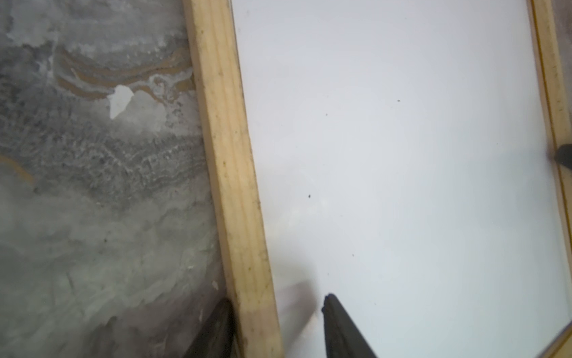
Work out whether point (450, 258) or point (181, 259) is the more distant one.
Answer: point (450, 258)
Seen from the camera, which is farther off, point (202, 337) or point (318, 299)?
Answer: point (318, 299)
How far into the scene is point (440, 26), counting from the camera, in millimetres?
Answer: roughly 175 mm
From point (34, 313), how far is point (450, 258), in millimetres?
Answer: roughly 217 mm
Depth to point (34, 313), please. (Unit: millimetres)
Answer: roughly 73 mm
